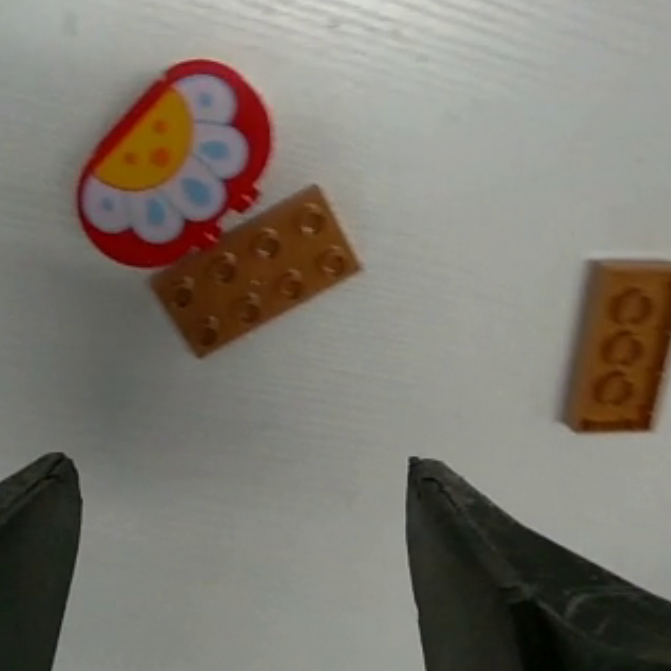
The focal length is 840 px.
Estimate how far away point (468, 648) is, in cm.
10.3
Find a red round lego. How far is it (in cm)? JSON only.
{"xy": [181, 162], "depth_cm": 23.4}
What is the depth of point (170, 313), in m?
0.277
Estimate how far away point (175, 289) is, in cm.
27.1
